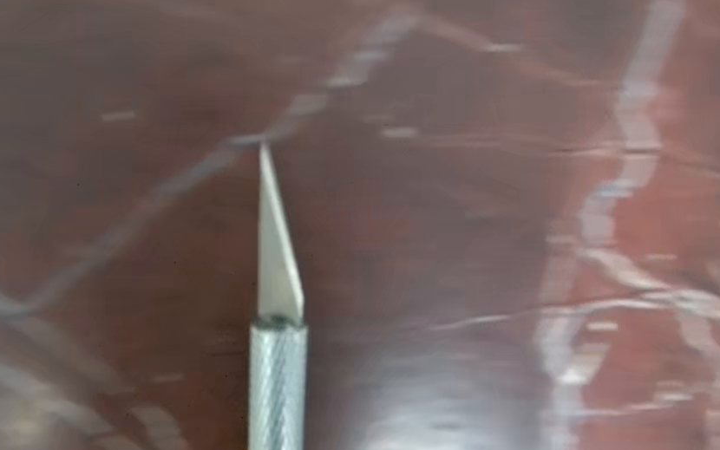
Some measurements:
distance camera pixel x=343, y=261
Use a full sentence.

Pixel x=343, y=261 is at a depth of 0.088 m.

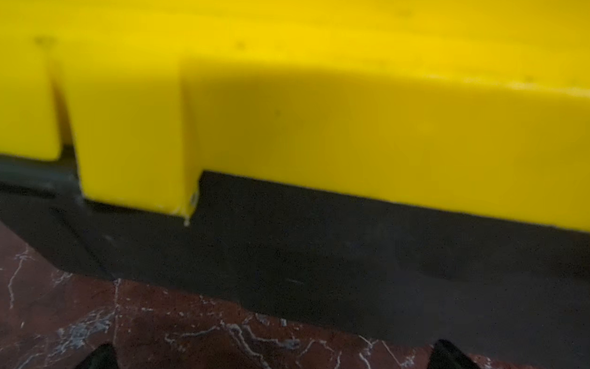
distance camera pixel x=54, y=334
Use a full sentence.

Pixel x=54, y=334 is at a depth of 0.163 m.

